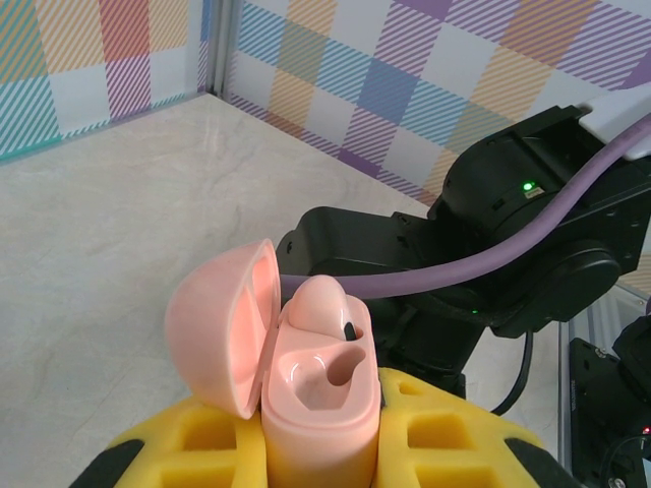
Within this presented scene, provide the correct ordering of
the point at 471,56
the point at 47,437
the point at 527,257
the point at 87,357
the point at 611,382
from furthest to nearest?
the point at 471,56 > the point at 611,382 > the point at 87,357 > the point at 47,437 > the point at 527,257

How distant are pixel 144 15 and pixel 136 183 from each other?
11.11 inches

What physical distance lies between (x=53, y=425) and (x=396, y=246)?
0.298 m

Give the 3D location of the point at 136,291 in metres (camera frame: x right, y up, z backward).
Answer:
(-0.187, -0.047, -0.407)

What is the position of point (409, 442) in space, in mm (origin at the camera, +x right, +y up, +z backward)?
(15, -32, -65)

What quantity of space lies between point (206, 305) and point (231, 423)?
0.067ft

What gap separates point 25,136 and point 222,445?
24.41 inches

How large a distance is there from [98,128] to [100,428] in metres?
0.478

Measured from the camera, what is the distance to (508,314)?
17.6 centimetres

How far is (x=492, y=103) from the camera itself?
631 mm

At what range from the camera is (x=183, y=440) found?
64mm

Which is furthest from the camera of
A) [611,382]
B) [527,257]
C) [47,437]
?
[611,382]

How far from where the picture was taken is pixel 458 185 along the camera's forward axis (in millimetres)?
197

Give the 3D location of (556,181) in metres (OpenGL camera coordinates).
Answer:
(0.098, 0.027, -0.164)

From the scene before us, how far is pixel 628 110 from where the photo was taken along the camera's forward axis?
0.174 meters

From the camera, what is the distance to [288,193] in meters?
0.602

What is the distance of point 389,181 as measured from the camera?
2.554ft

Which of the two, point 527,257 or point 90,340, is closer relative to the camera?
point 527,257

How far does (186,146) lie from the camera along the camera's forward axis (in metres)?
0.620

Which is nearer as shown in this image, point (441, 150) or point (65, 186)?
point (65, 186)

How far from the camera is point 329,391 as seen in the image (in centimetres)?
7.2

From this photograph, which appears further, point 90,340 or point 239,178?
point 239,178
